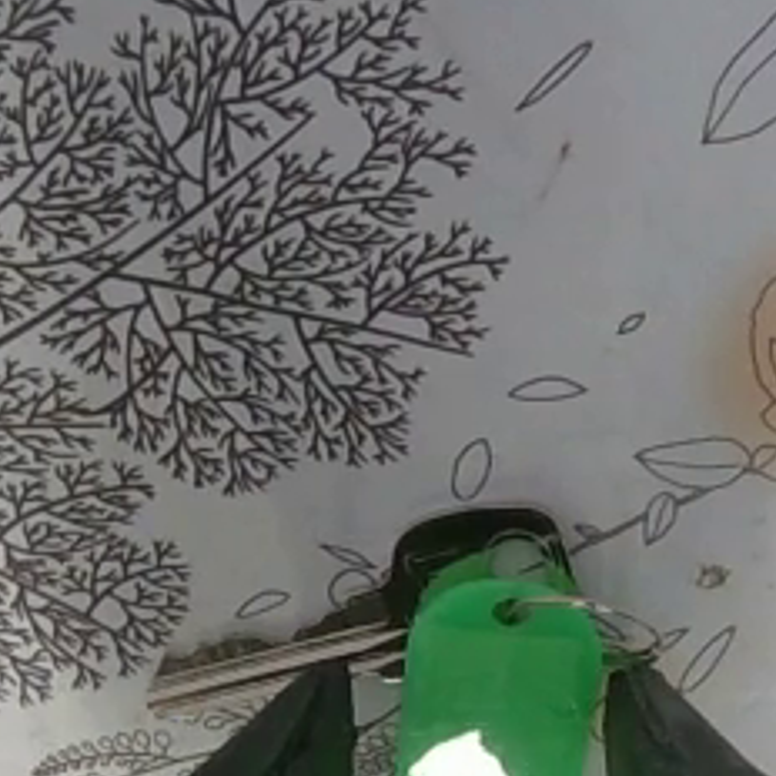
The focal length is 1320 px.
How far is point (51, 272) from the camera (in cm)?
13.4
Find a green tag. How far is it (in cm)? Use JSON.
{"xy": [500, 694], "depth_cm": 14.6}
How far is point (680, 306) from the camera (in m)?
0.135
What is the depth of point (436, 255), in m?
0.133
